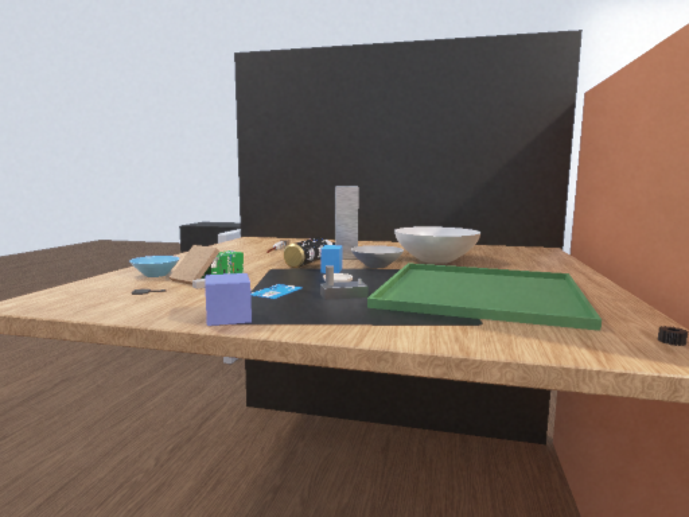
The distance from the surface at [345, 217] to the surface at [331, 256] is 18 cm.
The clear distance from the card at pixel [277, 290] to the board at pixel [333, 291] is 5 cm.
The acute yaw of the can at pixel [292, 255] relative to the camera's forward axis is 22°.
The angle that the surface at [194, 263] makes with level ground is 43°.
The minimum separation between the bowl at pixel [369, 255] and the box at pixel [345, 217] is 4 cm.
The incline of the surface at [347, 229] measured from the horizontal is 90°.
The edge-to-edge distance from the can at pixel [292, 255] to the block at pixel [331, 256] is 4 cm.
